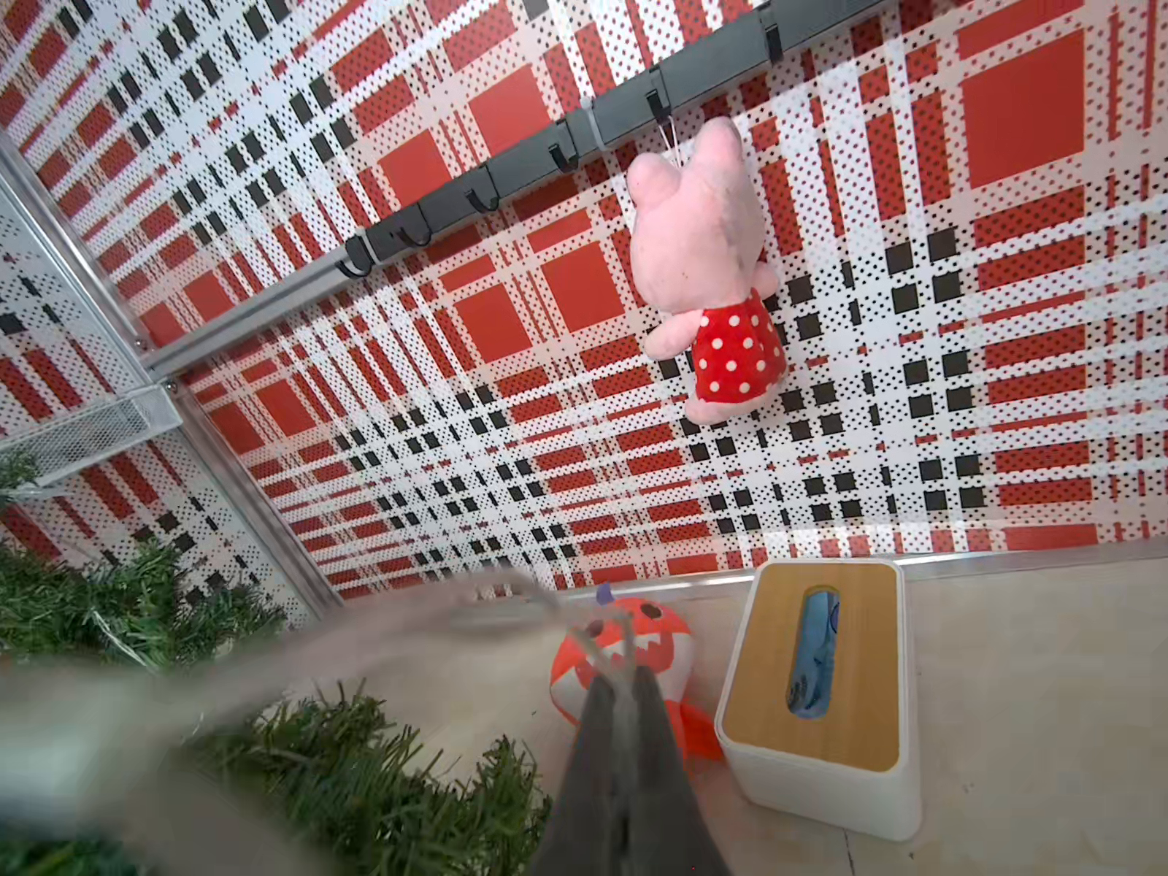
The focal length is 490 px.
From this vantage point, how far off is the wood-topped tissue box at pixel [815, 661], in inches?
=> 14.7 in
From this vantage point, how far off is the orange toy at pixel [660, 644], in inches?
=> 16.5 in
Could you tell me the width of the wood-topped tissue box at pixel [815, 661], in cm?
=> 13.1 cm
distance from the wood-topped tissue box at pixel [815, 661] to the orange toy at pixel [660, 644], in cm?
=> 12.3 cm
